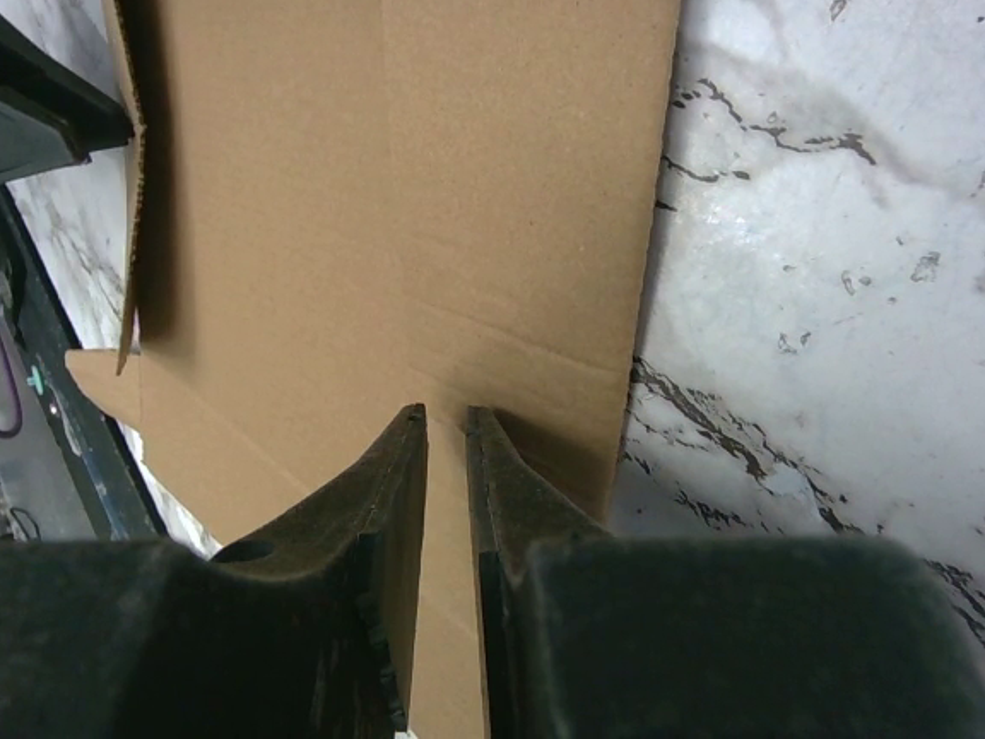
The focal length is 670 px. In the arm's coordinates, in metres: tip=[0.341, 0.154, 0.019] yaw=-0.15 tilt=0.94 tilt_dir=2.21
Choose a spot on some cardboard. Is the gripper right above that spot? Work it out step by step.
Cardboard: at (402, 132)
Spot straight below the gripper: (476, 409)
Gap right in the image ≈ -0.018 m
Gap up in the image ≈ 0.062 m
Image right, in the arm's axes = (cos(yaw), sin(yaw)) = (cos(-0.15), sin(-0.15)) = (0.989, -0.149)
Image up, in the arm's axes = (-sin(yaw), cos(yaw)) = (0.149, 0.989)
Move = gap right · image right + gap up · image up = -0.018 · (0.989, -0.149) + 0.062 · (0.149, 0.989) = (-0.009, 0.064) m
New position = tip + move = (0.341, 0.154) + (-0.009, 0.064) = (0.332, 0.218) m
Distance to move = √((-0.009)² + 0.064²) = 0.065 m
Lined up (within 0.02 m)? 0.065 ≥ 0.02, so no
